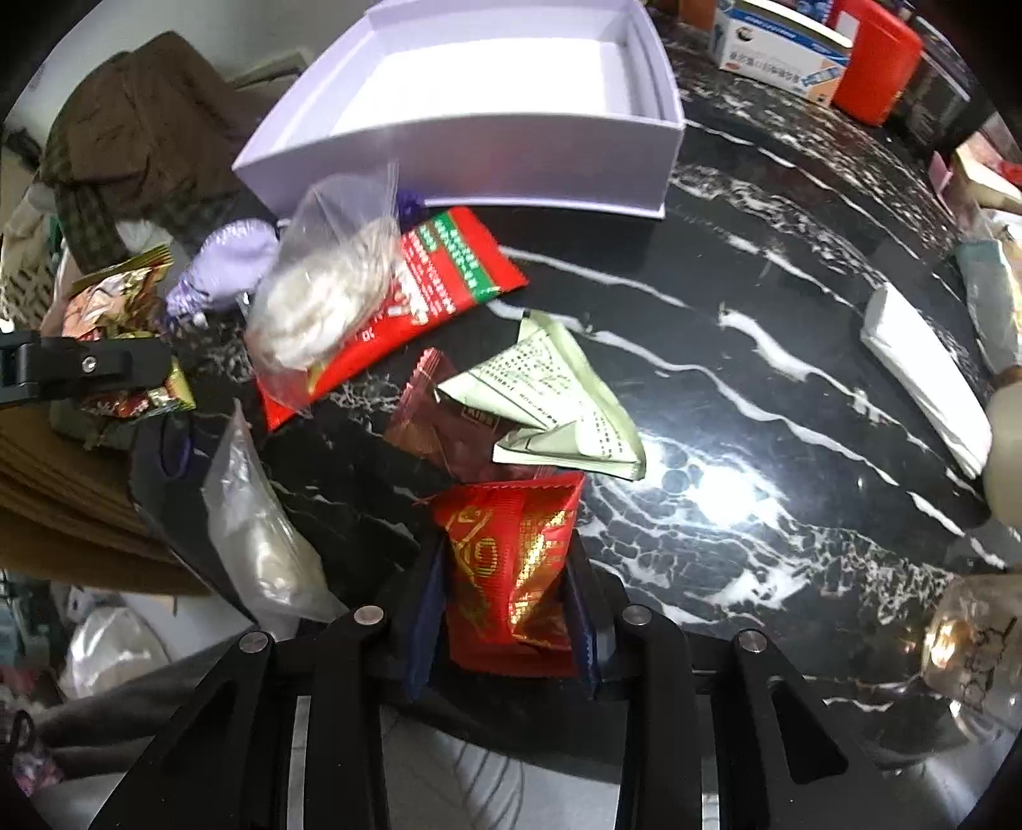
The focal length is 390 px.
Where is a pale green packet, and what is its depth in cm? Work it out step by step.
Pixel: (541, 384)
Edges: (496, 462), (603, 382)
Apparent span = sqrt((603 - 496)^2 + (462 - 382)^2) = 134 px
Real span: about 4.8 cm
Depth = focal length * real span / apparent span = 390 * 4.8 / 134 = 14.0 cm
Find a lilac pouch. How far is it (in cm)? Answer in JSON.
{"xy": [232, 260], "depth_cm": 15.8}
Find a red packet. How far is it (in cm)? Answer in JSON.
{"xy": [509, 531], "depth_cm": 10.0}
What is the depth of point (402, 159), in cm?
14.4
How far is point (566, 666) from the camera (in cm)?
9.5
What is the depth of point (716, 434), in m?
0.142
